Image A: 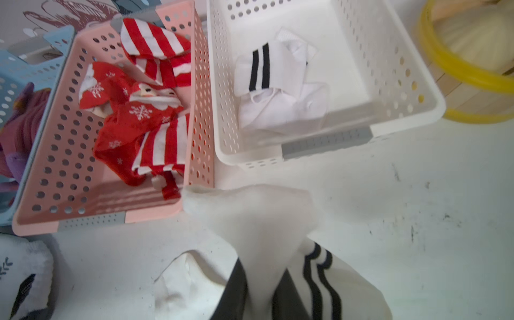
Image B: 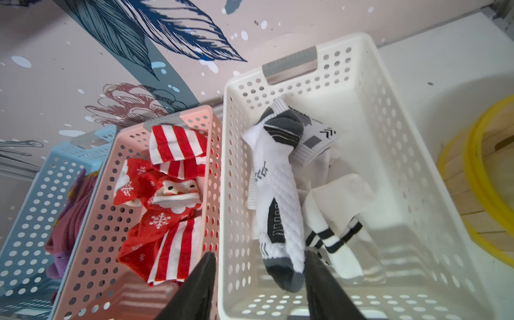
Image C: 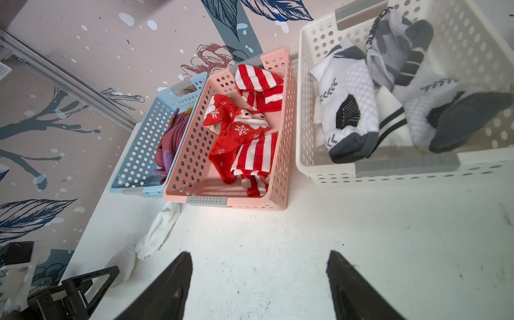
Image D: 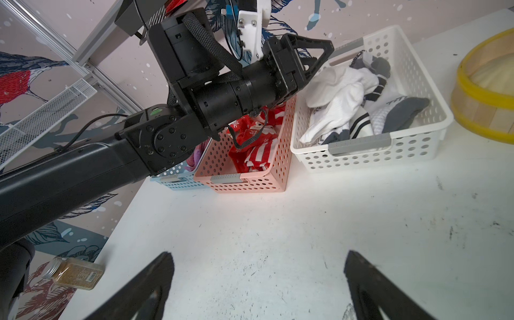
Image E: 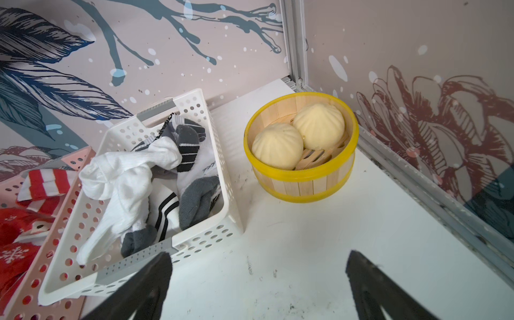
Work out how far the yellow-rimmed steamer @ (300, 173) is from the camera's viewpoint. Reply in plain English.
Around 8.3 in.
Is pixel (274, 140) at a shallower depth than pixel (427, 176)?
Yes.
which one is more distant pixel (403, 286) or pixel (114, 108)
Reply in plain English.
Pixel (114, 108).
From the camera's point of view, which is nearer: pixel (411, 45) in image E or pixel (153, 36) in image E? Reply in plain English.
Pixel (411, 45) in image E.
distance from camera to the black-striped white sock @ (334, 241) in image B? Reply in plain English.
It's 6.5 in away.
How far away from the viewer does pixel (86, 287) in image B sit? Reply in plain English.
About 10.2 in.
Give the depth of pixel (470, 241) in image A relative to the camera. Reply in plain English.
About 7.4 in.
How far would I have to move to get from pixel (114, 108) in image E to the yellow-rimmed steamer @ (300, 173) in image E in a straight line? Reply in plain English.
Straight line: 18.8 in.
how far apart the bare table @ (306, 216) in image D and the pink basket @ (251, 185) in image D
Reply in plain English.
About 4.9 in apart.
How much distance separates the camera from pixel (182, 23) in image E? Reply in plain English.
I'd estimate 15.5 in.
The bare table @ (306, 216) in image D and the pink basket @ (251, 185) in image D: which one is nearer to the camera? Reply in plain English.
the bare table
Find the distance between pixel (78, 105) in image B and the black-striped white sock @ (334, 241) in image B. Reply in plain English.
22.8 in or so.
